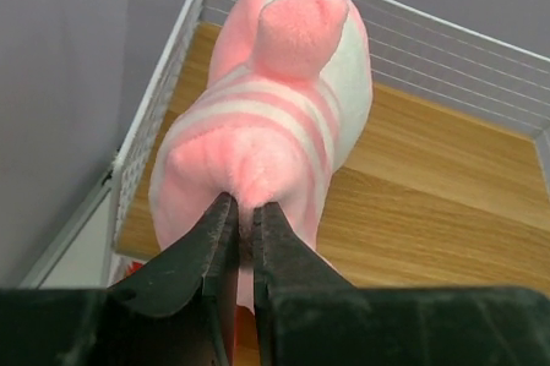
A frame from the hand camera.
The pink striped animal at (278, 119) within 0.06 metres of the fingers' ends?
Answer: yep
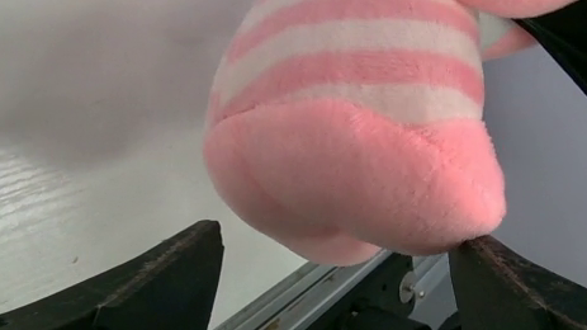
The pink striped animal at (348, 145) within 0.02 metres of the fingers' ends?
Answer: nope
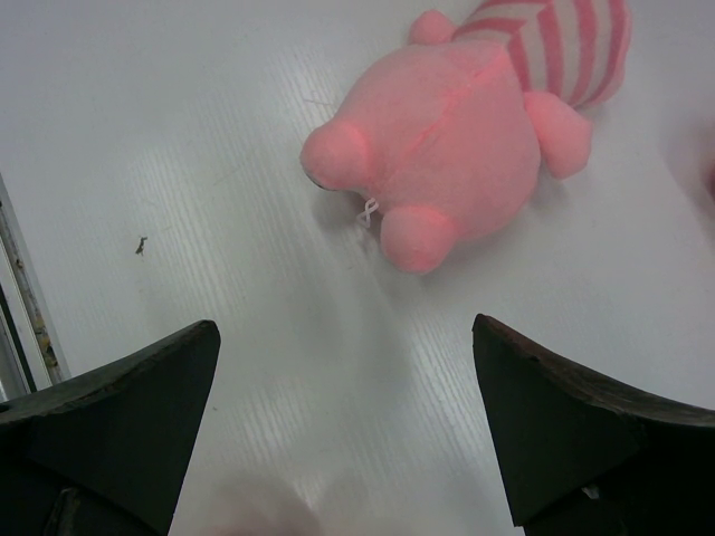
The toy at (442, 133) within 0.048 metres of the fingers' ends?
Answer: nope
